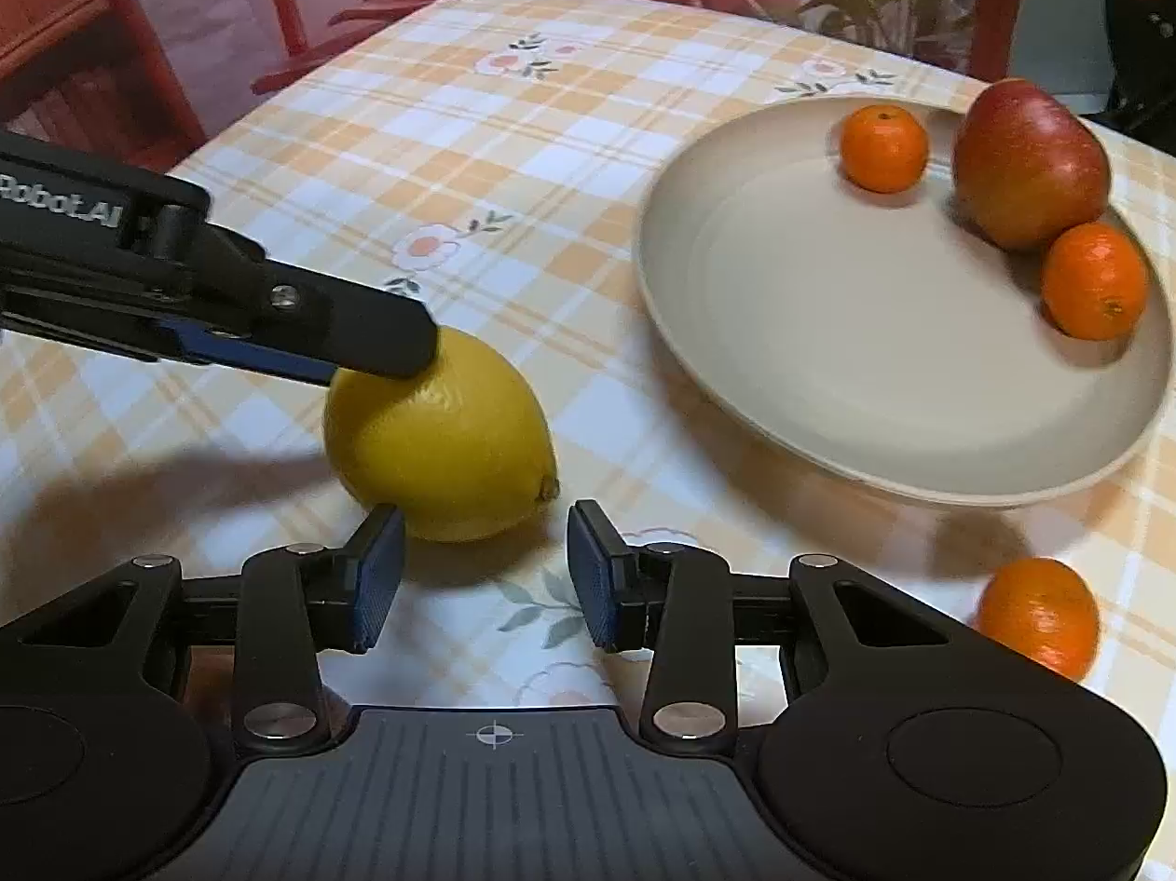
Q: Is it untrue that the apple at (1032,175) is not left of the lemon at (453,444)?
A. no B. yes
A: A. no
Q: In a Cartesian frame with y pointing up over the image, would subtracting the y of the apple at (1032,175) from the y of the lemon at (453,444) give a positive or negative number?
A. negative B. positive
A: A. negative
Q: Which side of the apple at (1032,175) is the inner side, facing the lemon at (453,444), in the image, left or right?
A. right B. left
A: B. left
